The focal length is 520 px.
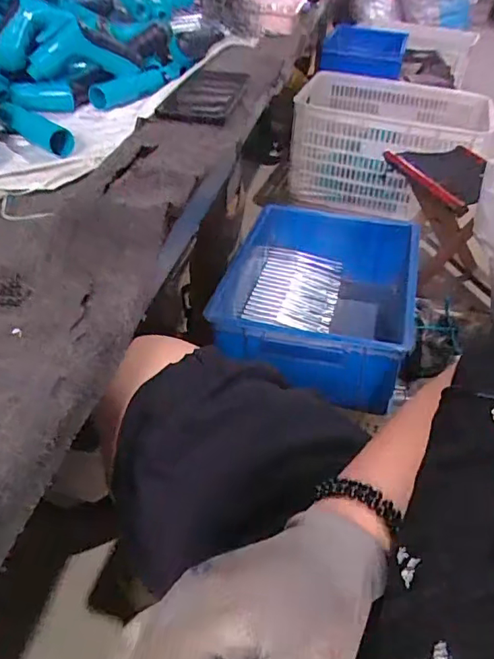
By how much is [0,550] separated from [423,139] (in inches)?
60.15

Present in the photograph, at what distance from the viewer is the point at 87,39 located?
679mm

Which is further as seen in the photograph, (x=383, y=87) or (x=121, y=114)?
(x=383, y=87)

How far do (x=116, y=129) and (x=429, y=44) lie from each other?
6.786ft

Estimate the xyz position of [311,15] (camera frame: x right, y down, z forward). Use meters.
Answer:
(0.182, -0.880, 1.438)

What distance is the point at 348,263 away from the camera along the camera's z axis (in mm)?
921

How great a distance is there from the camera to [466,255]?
4.573 feet

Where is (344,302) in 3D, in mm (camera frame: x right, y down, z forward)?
(173, -47, 905)

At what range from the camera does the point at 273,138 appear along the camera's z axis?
7.013 feet

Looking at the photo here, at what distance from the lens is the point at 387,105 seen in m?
1.836

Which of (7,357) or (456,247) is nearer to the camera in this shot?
(7,357)

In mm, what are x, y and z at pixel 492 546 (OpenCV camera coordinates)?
(86, 76, 178)

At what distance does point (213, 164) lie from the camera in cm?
51.3

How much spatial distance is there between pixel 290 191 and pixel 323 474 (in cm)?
160.0

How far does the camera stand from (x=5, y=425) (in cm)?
29.3

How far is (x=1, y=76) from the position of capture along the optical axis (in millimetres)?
635

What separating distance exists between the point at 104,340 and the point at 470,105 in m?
1.658

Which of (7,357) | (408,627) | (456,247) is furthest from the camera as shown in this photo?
(456,247)

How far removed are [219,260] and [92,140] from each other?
0.935ft

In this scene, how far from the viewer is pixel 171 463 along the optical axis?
0.392 meters

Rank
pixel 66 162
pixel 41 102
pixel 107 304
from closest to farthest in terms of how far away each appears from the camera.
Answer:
pixel 107 304, pixel 66 162, pixel 41 102

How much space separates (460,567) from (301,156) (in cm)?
170.8

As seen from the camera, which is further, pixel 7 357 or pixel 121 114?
pixel 121 114
